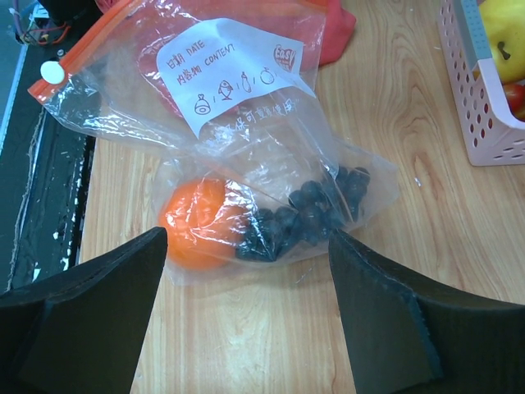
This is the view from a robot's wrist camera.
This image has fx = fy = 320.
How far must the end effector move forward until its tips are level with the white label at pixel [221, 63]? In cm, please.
around 10.3 cm

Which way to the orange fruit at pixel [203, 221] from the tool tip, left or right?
left

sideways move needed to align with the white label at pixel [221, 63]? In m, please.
left: 0.017 m

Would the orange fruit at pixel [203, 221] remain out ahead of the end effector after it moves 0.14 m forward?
no

